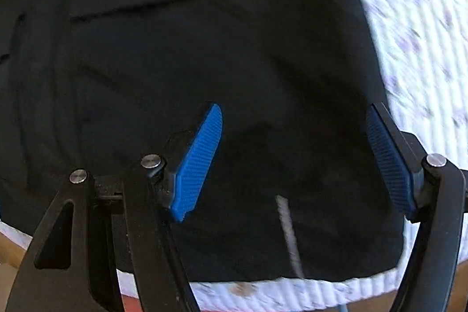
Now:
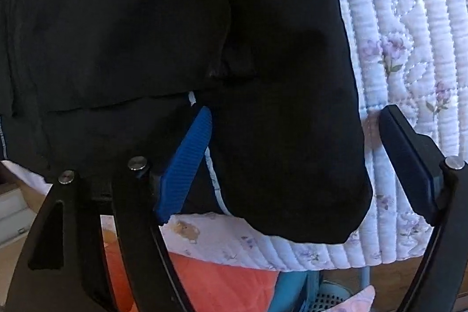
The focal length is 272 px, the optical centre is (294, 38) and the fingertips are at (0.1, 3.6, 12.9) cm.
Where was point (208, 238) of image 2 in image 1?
[263, 292]
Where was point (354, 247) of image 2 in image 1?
[380, 277]
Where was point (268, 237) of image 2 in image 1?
[316, 282]
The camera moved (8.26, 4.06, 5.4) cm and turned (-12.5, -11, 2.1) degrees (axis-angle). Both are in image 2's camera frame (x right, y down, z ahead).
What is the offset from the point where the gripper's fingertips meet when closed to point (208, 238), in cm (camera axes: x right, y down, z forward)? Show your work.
Same point in image 1: (263, 292)
Lens distortion: too large to triangulate
Depth: about 15.6 cm
Right of the camera: about -6.4 cm
Down from the camera: about 15.0 cm
Offset = (right, down, depth) - fingertips = (-6.4, 15.0, 15.6) - (0.1, 3.6, 12.9) = (-6.5, 11.4, 2.7) cm
Between the fingers? no
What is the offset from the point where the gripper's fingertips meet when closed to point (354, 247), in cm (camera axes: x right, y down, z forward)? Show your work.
Same point in image 1: (380, 277)
Lens distortion: too large to triangulate
Depth: about 13.8 cm
Right of the camera: about 4.0 cm
Down from the camera: about 13.9 cm
Offset = (right, down, depth) - fingertips = (4.0, 13.9, 13.8) - (0.1, 3.6, 12.9) = (3.9, 10.3, 0.9) cm
Between the fingers? no
